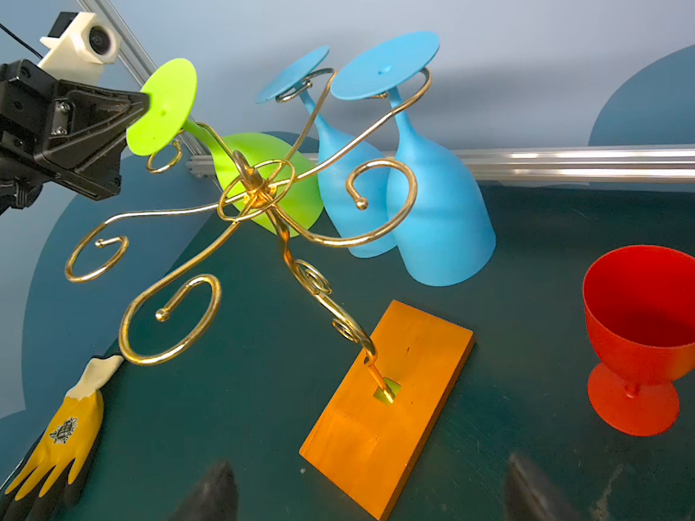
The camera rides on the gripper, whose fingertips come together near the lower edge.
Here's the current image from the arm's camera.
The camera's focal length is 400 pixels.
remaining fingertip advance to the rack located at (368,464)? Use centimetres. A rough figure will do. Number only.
24
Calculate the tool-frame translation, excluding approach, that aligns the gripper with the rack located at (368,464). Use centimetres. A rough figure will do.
1 to the right; 30 down
